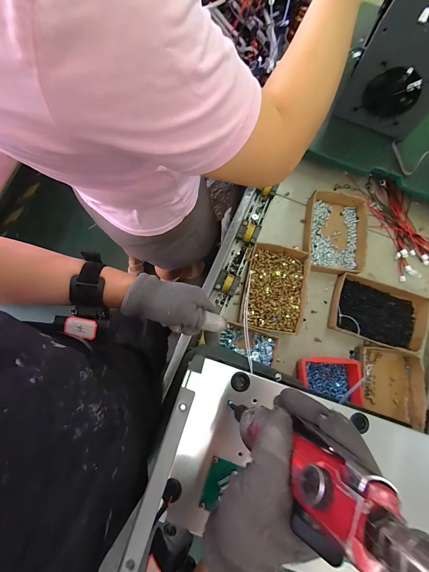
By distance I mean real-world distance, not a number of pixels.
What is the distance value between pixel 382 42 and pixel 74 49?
67.8 cm

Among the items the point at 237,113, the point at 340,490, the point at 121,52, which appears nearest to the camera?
the point at 340,490

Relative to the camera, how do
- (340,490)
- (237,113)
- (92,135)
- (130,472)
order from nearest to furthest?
(340,490), (92,135), (237,113), (130,472)

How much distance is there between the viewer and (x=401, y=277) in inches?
26.15

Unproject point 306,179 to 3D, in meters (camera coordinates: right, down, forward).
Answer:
(0.274, -0.318, 0.732)

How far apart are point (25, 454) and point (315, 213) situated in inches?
29.28

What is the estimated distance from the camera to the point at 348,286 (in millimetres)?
646

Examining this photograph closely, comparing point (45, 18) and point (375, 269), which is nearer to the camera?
point (45, 18)

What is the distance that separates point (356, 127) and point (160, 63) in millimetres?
729

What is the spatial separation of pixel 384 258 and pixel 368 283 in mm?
107

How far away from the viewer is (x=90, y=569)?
0.642ft

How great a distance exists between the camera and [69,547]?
16.5 cm

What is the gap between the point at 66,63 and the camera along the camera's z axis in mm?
152

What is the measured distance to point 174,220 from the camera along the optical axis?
1.603 ft

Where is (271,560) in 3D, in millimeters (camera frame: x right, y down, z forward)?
(36, 174, 155)

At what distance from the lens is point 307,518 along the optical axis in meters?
0.14

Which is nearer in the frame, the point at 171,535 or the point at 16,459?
the point at 16,459

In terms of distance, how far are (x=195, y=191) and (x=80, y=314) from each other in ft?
1.03

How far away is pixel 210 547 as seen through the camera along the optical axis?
166 millimetres

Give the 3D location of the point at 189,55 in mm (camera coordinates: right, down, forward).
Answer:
(-17, -163, 173)

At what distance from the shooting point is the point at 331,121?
2.226 feet

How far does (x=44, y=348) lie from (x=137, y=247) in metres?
0.40

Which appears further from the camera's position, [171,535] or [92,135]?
[171,535]
